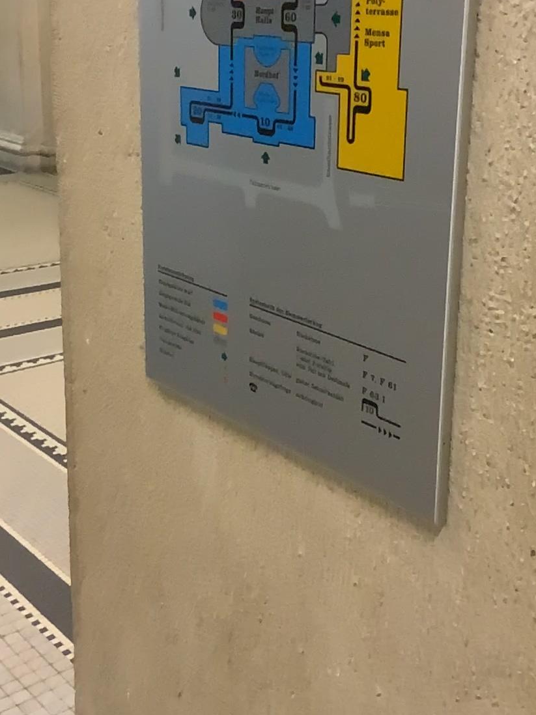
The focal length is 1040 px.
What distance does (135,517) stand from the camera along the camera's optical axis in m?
1.25

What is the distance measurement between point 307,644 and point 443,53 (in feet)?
1.92

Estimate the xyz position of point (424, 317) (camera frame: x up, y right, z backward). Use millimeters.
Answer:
(31, 120, -800)

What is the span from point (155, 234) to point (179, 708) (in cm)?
57

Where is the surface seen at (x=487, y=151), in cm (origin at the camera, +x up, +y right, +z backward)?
(15, 16, -73)

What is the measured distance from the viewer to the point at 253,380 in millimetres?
990

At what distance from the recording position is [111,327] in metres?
1.21

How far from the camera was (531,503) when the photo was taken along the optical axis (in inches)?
30.4

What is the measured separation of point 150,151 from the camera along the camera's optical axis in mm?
1051

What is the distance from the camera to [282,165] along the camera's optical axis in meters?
0.89

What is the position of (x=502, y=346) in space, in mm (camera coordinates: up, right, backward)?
(8, 172, -761)

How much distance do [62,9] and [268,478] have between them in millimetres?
573

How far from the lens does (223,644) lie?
3.79 feet

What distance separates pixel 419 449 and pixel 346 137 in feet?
0.84

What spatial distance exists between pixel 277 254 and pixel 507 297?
24cm

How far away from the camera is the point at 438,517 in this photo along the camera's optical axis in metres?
0.85

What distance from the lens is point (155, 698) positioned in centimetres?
130
